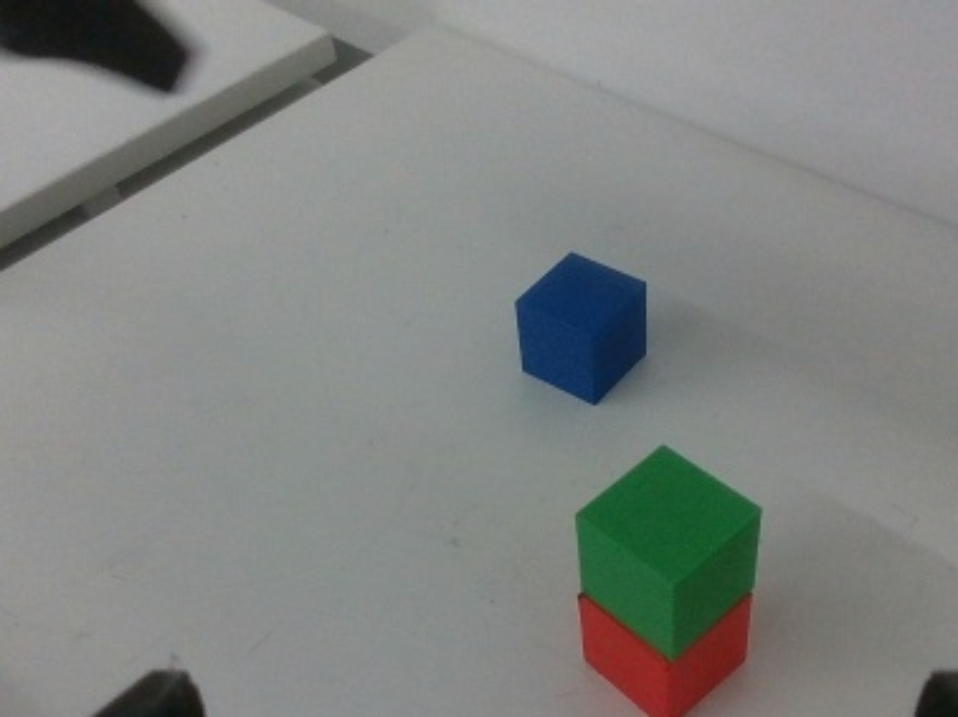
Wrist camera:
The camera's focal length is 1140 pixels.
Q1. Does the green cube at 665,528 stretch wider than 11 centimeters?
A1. No

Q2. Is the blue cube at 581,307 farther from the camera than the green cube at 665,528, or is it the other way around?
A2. The more distant is the blue cube.

